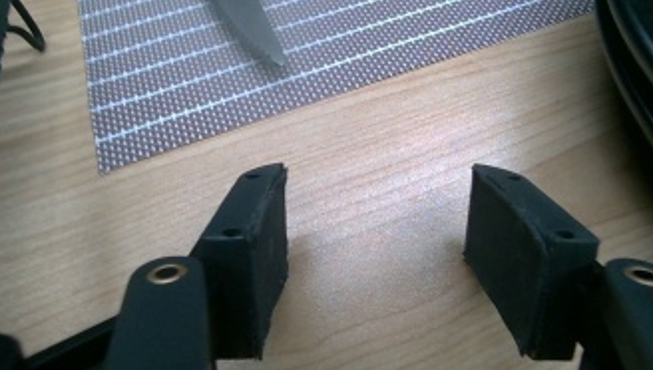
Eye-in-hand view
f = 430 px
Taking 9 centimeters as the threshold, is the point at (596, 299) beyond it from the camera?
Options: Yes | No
No
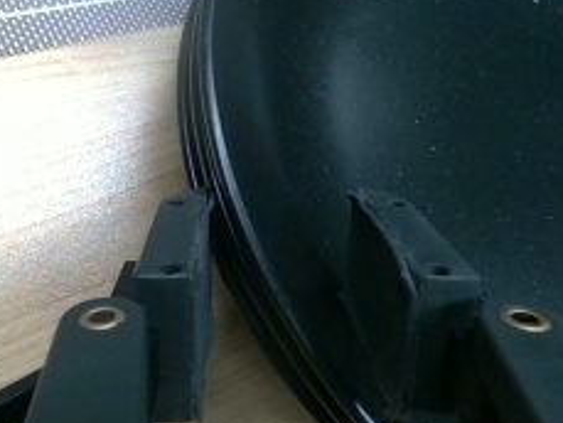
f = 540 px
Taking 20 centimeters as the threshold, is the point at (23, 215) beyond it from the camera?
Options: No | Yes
No
